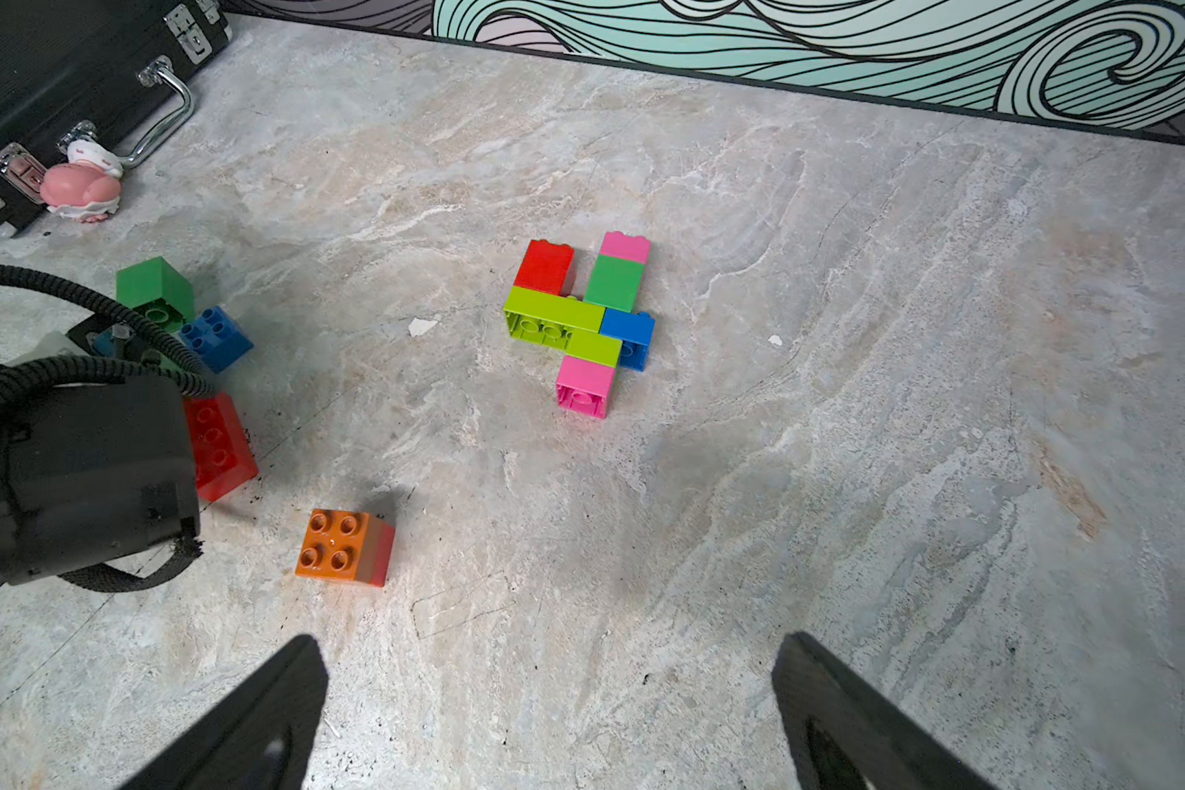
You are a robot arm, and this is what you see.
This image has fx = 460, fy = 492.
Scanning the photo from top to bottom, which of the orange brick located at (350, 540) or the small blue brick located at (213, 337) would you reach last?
the orange brick
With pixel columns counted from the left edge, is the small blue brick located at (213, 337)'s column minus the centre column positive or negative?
negative
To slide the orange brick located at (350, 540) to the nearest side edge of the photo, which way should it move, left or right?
left
